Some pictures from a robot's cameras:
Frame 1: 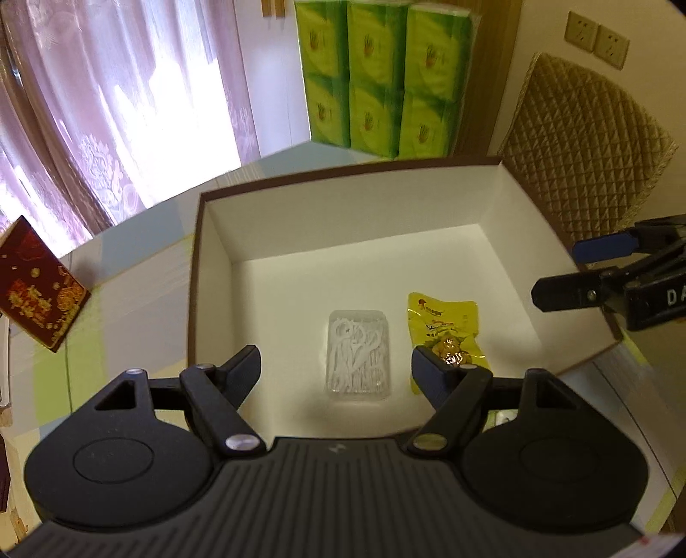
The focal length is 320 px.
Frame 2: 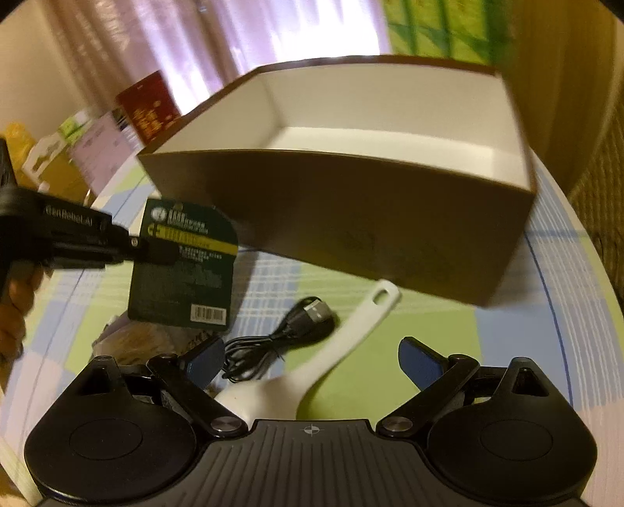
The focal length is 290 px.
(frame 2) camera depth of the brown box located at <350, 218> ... 18.4 centimeters
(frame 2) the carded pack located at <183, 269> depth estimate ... 21.8 centimeters
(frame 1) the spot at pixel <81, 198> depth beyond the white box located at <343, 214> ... 57.7 centimeters
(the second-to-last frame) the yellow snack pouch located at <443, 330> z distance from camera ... 30.4 centimeters
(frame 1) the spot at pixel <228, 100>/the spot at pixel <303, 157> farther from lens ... the spot at pixel <228, 100>
